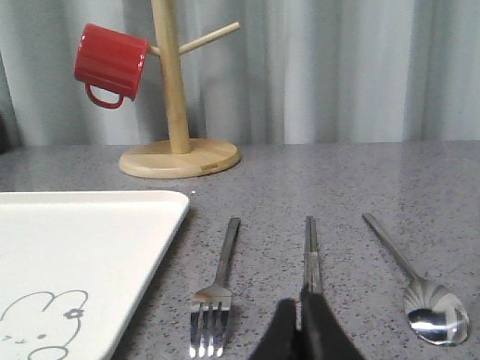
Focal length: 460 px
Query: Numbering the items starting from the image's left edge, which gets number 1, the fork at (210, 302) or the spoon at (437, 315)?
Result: The fork
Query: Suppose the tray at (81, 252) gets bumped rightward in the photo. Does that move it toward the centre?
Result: Yes
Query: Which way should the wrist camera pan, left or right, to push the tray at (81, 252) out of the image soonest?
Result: Right
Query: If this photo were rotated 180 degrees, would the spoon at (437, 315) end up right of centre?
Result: No
